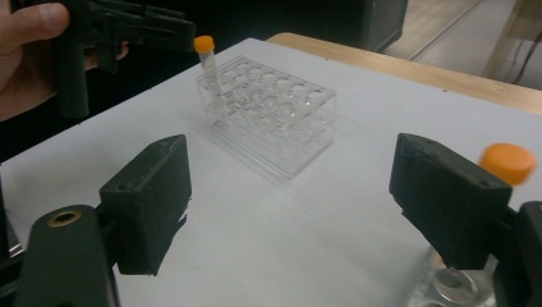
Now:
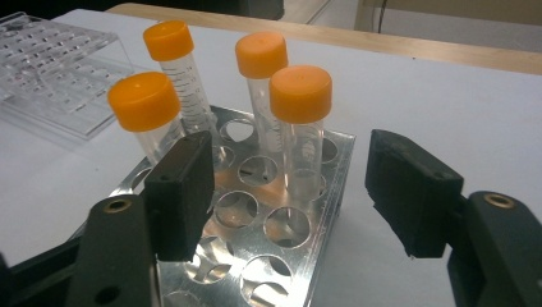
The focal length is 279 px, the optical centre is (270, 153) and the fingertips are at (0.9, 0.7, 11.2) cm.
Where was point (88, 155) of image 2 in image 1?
[294, 195]
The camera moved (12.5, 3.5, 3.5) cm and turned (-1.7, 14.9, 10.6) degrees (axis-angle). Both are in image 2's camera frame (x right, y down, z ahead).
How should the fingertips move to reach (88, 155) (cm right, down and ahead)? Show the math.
Match in image 1: (294, 195)
Lens distortion: small
With the camera's turn undone = (294, 195) rotated by (1.7, -14.9, -10.6) degrees = (228, 188)
Disparity in x = 228 - 88 = 140 px
Pixels from centre = 228 - 270 = -42 px
Depth = (focal length * move right - pixels from centre * move ahead) / disparity = (279 * 12.5 - (-42) * 3.5) / 140 = (3487.5 - (-147)) / 140 = 3634.5 / 140 = 26.0 cm
Right of the camera = (x - centre x) * depth / focal length = (88 - 270) * 26.0 / 279 = -17.0 cm
Down from the camera = (y - centre y) * depth / focal length = (155 - 153) * 26.0 / 279 = 0.2 cm
From the fingertips = (right, down, depth) - fingertips = (-17.0, 0.2, 26.0) - (0.9, 0.7, 11.2) = (-17.9, -0.5, 14.8) cm
Between the fingers? no
